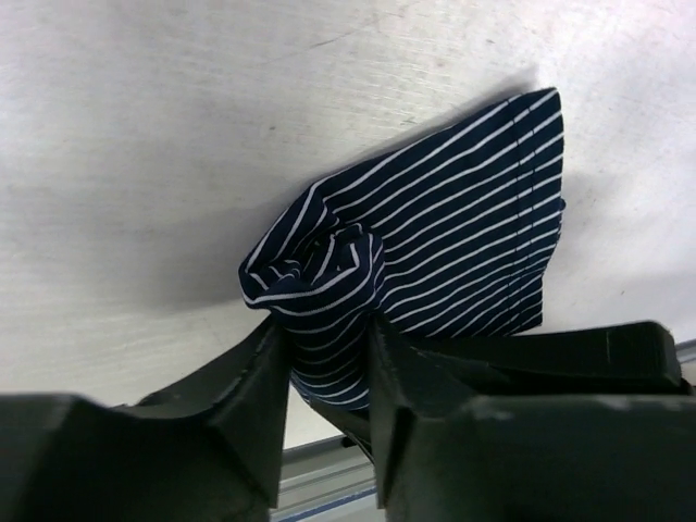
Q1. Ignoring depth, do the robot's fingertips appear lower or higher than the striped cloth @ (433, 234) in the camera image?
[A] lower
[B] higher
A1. A

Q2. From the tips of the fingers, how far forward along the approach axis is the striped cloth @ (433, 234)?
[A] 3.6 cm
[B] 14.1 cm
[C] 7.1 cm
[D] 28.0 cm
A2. A

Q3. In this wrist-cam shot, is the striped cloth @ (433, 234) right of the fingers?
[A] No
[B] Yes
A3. B

